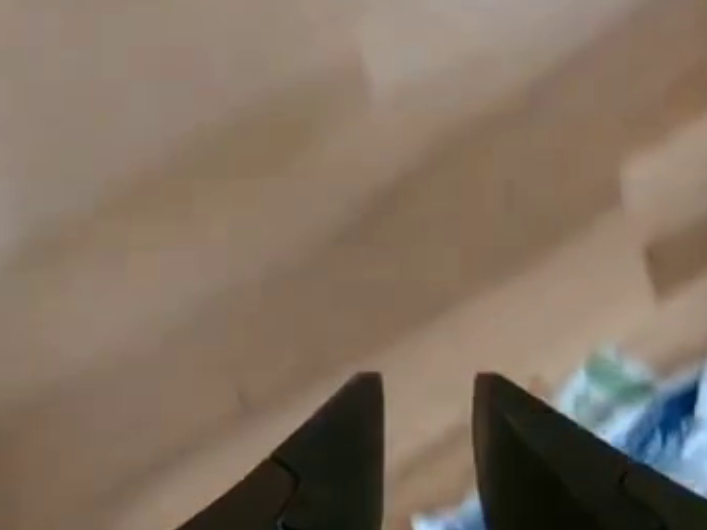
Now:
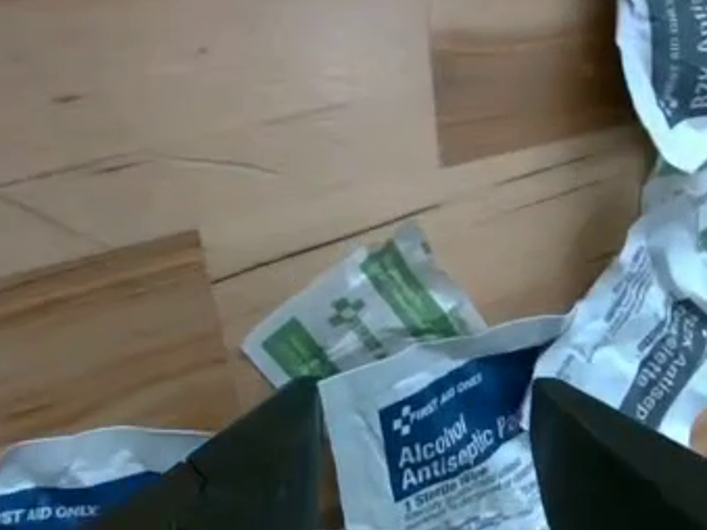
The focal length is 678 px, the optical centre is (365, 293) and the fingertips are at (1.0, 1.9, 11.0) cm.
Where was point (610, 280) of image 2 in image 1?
out of view
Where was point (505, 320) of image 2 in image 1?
[674, 372]
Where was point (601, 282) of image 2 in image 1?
out of view
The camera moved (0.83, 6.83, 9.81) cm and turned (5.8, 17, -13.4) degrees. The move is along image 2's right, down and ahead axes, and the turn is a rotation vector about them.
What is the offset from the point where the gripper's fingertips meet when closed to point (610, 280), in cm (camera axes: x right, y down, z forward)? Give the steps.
In image 1: out of view, so can't triangulate
Depth ≈ 12.7 cm
Right of the camera = (x - centre x) * depth / focal length = (610 - 365) * 12.7 / 678 = 4.6 cm
Down from the camera = (y - centre y) * depth / focal length = (280 - 293) * 12.7 / 678 = -0.2 cm
Offset = (right, down, depth) - fingertips = (4.6, -0.2, 12.7) - (1.0, 1.9, 11.0) = (3.6, -2.1, 1.7) cm
Would closing now pinch that exact spot? no
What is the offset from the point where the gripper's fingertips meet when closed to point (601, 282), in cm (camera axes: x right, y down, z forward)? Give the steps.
In image 1: out of view, so can't triangulate
Depth ≈ 12.6 cm
Right of the camera = (x - centre x) * depth / focal length = (601 - 365) * 12.6 / 678 = 4.4 cm
Down from the camera = (y - centre y) * depth / focal length = (282 - 293) * 12.6 / 678 = -0.2 cm
Offset = (right, down, depth) - fingertips = (4.4, -0.2, 12.6) - (1.0, 1.9, 11.0) = (3.4, -2.1, 1.6) cm
Would closing now pinch that exact spot? no
